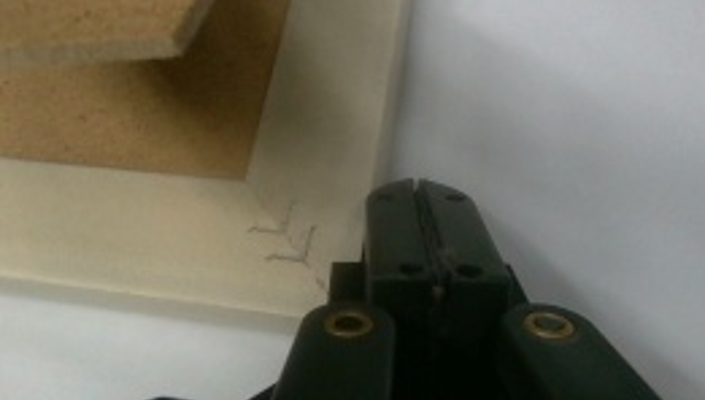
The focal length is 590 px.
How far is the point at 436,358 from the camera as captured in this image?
0.257 feet

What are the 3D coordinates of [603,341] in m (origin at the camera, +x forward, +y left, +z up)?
(0.069, -0.030, -0.017)

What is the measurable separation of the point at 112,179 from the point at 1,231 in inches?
1.20

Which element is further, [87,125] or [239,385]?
[87,125]

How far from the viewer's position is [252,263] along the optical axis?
121 millimetres

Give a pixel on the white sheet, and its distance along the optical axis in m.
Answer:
(660,85), 0.142 m

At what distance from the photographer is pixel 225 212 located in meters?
0.13

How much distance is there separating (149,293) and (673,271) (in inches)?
4.41

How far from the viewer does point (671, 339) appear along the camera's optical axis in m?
0.12

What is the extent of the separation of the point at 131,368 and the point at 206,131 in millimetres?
57

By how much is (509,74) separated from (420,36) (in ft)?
0.08

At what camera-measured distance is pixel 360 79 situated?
0.468 feet

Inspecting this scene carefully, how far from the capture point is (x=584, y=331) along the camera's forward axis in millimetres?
71

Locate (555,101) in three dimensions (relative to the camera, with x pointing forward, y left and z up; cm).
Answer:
(14.3, -5.0, 2.4)

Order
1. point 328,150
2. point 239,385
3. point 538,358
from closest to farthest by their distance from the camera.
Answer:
point 538,358 < point 239,385 < point 328,150

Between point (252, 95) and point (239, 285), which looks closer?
point (239, 285)

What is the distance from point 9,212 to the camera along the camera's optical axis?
14.4 cm

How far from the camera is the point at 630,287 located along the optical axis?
0.410 ft

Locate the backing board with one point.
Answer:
(31, 125)
